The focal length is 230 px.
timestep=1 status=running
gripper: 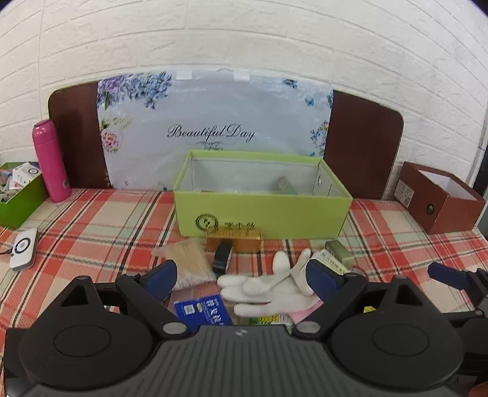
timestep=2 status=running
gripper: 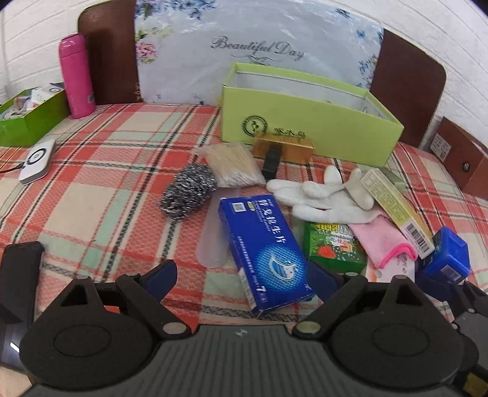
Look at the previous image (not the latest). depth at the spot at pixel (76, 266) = 0.276 m
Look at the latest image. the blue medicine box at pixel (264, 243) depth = 0.188 m
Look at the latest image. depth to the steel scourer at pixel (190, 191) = 0.209 m
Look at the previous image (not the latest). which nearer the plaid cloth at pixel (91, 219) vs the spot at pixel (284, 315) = the spot at pixel (284, 315)
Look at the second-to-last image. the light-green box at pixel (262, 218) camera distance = 0.344 m
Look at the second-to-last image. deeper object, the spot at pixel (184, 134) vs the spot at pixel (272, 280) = the spot at pixel (184, 134)
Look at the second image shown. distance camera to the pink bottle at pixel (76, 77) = 0.320 m
